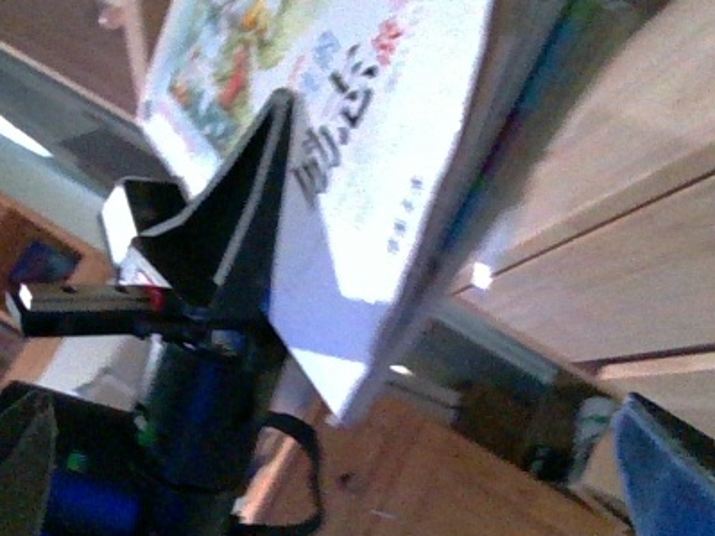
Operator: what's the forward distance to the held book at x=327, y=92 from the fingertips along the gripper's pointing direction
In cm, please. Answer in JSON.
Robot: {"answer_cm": 17.6}
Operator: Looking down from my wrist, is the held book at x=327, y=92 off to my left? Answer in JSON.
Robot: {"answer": false}
